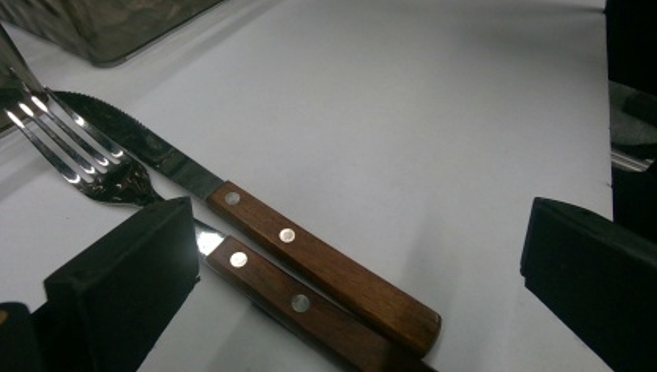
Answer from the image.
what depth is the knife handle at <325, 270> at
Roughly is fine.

12 cm.

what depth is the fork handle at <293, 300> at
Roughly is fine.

11 cm.

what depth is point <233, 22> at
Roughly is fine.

23 cm.

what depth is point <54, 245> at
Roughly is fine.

12 cm.

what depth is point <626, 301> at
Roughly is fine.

6 cm.

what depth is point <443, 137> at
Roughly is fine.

18 cm.

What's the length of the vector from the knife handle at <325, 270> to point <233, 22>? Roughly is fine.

19 cm.

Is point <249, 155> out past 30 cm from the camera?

No.

